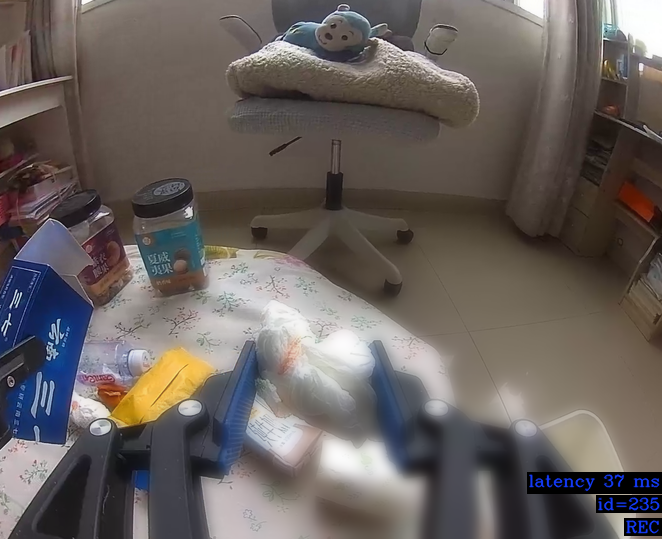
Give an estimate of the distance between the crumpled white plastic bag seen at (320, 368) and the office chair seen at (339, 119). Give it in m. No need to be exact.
0.57 m
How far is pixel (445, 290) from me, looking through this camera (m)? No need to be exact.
0.91 m
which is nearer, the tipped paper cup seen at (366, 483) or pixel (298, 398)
pixel (298, 398)
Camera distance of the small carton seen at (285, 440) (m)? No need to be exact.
0.24 m
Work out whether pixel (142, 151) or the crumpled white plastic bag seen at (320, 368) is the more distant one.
pixel (142, 151)
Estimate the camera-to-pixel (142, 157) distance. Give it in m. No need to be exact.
1.09 m
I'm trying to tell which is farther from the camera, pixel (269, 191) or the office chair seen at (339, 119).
pixel (269, 191)
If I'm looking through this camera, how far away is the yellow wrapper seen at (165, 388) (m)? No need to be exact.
0.26 m
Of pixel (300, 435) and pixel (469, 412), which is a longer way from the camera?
pixel (469, 412)
